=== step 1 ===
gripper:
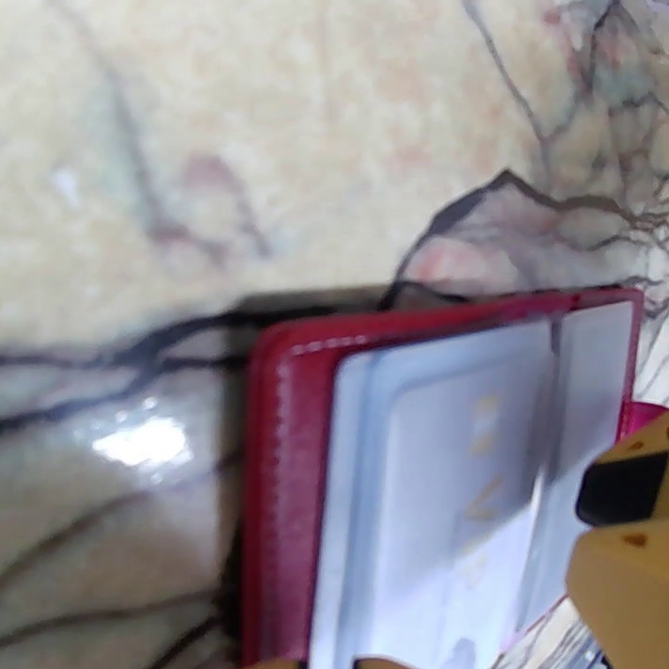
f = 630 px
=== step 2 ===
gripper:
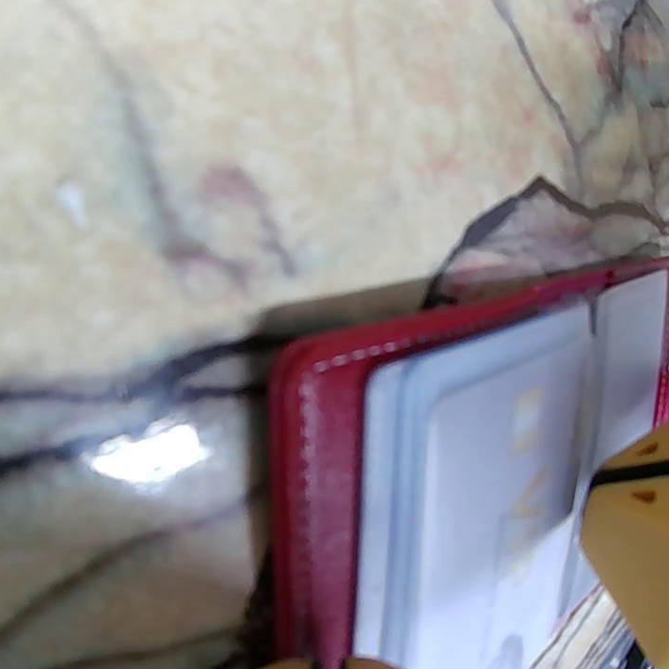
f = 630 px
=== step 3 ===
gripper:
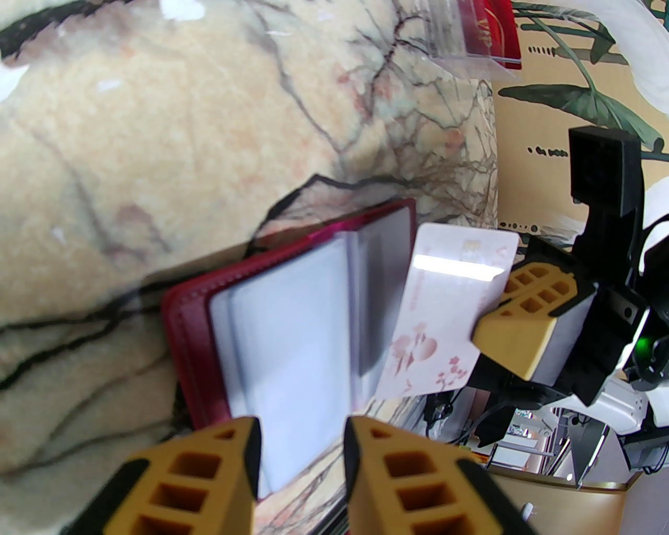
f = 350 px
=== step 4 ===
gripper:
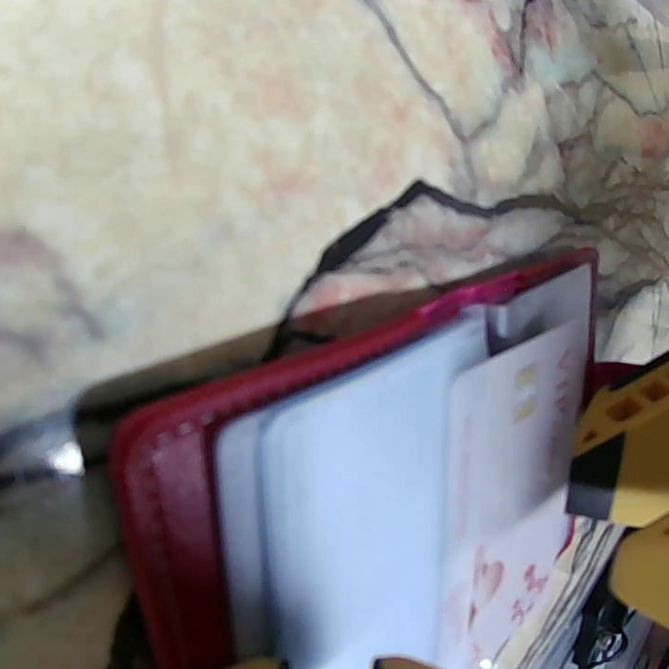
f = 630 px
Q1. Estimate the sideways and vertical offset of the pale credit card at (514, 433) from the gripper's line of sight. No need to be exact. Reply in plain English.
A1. 0.05 m to the right and 0.01 m up, roughly.

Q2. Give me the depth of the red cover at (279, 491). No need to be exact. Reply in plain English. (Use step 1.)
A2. 0.09 m or so.

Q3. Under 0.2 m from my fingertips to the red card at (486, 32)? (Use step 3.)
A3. no

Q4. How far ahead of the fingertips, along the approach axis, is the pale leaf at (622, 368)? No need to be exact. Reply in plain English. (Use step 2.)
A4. Approx. 0.06 m.

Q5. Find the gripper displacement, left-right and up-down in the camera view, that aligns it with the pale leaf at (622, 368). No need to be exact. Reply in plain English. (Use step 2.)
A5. 0.08 m to the right and 0.02 m up to line up with the pale leaf at (622, 368).

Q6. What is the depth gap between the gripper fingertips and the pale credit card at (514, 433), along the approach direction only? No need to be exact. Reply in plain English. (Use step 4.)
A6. 0.05 m forward.

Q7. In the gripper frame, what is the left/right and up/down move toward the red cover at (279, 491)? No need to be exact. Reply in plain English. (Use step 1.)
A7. About 0.00 m to the left and 0.03 m up.

